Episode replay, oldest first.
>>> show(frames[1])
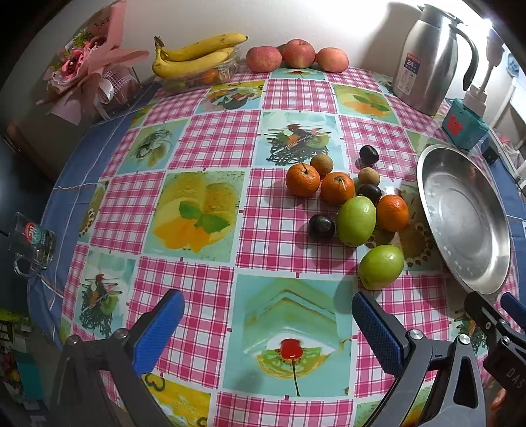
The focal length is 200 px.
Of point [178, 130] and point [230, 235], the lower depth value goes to point [230, 235].
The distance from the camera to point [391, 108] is 0.28 m.
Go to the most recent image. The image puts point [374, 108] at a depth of 0.28 m.
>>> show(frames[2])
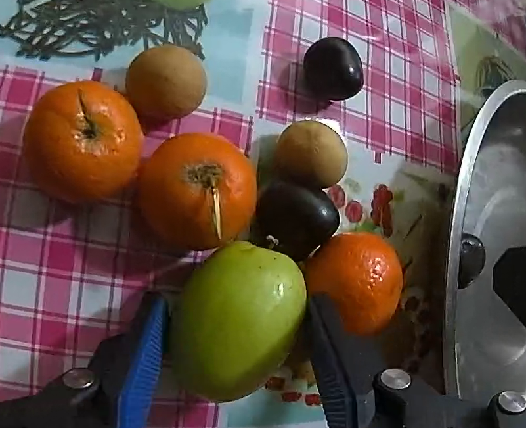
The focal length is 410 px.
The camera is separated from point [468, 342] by 0.20 m.
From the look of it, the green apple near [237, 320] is 0.11 m from the camera.
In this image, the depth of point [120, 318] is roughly 0.13 m.
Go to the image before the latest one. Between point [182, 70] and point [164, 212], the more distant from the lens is point [182, 70].
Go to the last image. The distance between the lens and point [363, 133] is 0.18 m.
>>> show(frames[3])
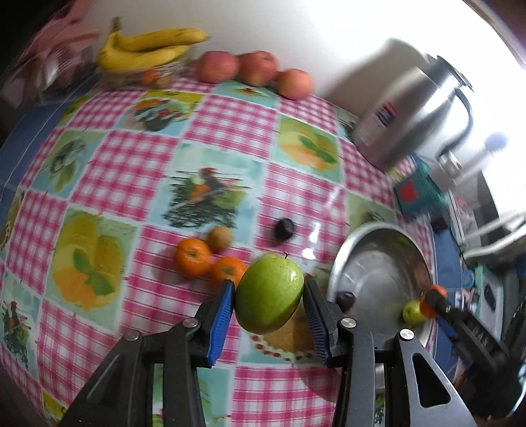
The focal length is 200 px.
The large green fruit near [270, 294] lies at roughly 0.10 m from the camera.
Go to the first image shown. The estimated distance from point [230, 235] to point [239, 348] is 0.12 m.
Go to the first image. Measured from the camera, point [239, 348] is 0.16 m away.
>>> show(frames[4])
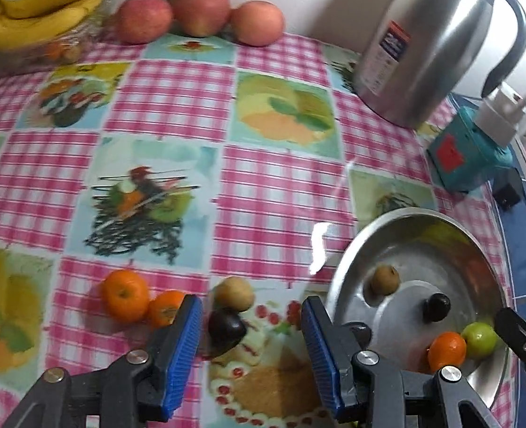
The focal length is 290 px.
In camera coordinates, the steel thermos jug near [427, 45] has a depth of 0.24 m.
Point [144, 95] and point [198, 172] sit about 0.12 m from each other.
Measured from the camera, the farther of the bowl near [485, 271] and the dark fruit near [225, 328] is the bowl.
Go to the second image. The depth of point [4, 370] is 0.11 m.
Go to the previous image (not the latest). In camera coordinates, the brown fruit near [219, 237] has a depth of 0.19 m.
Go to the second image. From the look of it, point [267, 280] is 0.11 m from the camera.
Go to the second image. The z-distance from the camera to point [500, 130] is 0.21 m.
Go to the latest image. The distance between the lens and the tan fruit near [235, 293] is 0.19 m.
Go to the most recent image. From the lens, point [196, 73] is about 0.30 m away.
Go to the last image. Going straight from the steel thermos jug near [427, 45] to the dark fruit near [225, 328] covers 0.34 m.
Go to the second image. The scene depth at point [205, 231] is 0.11 m.
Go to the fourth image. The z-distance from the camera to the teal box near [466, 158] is 0.27 m.
